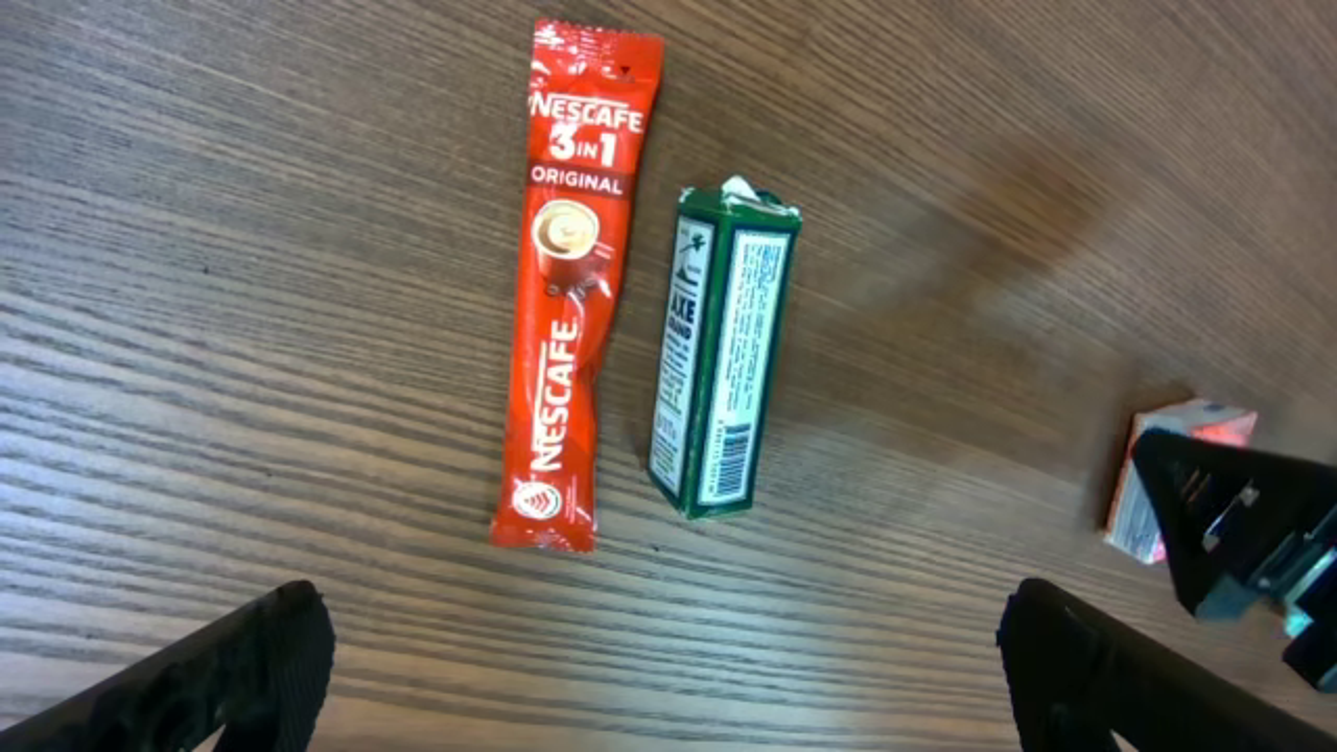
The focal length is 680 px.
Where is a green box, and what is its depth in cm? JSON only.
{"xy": [736, 237], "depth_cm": 18.3}
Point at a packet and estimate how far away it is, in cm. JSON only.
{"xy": [596, 63], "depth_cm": 18.0}
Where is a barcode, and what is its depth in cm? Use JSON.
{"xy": [732, 468], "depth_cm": 21.0}
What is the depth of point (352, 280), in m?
0.185
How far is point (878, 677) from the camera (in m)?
0.326
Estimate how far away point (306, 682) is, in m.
0.090
